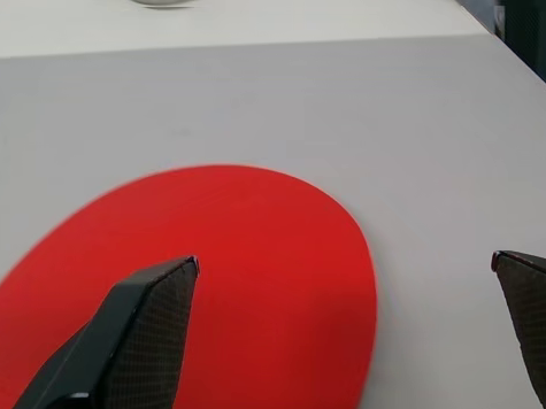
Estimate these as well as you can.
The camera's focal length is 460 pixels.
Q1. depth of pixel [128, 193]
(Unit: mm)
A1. 263

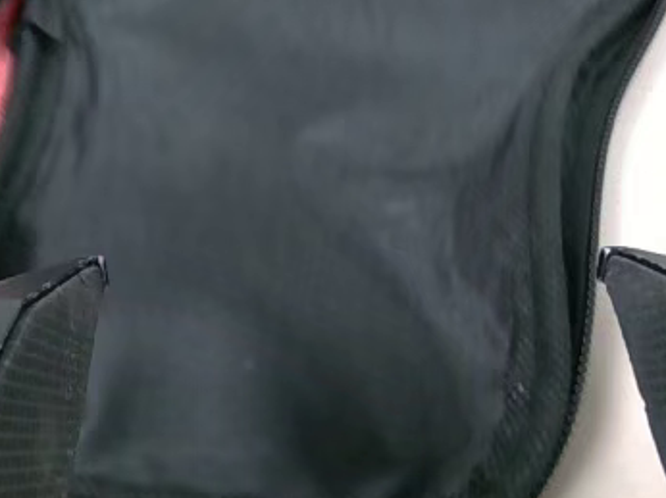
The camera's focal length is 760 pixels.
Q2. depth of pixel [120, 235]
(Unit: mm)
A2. 159

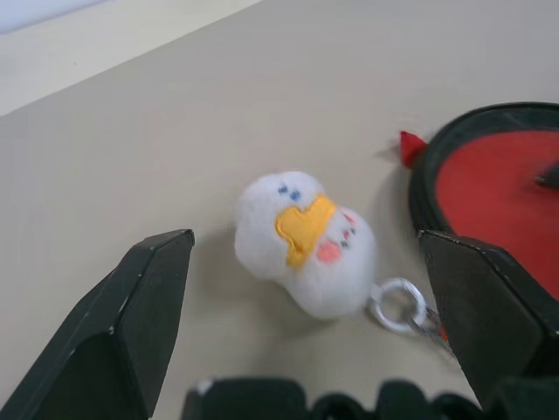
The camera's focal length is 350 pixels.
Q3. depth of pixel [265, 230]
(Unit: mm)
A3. 141

